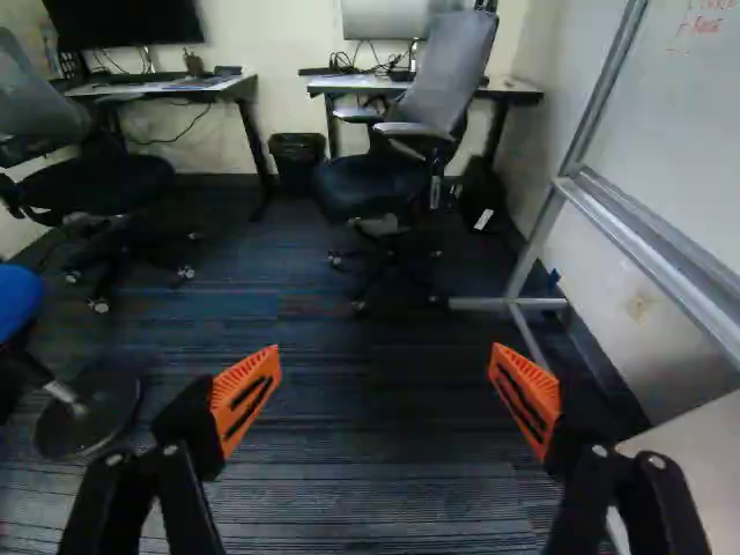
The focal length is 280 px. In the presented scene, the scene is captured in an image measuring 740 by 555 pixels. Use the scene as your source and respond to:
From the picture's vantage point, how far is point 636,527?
3.63 inches

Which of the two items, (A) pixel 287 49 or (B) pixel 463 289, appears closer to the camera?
(B) pixel 463 289

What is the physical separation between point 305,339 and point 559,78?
5.744 ft

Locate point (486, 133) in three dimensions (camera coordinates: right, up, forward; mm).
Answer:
(773, 1136, 1992)

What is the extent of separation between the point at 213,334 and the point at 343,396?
2.124 ft

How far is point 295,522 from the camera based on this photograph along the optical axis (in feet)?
2.447

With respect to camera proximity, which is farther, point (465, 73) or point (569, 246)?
point (569, 246)

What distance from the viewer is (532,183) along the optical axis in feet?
5.193

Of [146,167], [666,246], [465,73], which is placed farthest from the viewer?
[146,167]

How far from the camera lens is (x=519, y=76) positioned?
1693 mm

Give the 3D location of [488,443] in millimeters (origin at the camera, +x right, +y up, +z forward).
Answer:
(357, -509, 898)

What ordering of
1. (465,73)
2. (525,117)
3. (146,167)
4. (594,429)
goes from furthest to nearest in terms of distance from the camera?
(525,117), (146,167), (465,73), (594,429)

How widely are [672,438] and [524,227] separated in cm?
126.7

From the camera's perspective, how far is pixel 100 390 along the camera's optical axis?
2.974 ft

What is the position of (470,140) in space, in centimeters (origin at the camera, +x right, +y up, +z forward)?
(67.0, 111.1, 204.2)

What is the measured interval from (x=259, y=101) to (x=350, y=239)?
116.5cm

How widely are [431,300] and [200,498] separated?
125.7 cm

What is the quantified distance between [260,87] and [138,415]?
77.58 inches

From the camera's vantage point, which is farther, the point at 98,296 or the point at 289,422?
the point at 98,296

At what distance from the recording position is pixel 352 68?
1690mm

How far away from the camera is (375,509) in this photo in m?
0.771

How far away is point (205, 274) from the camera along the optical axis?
146.5cm

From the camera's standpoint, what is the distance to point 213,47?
5.379ft
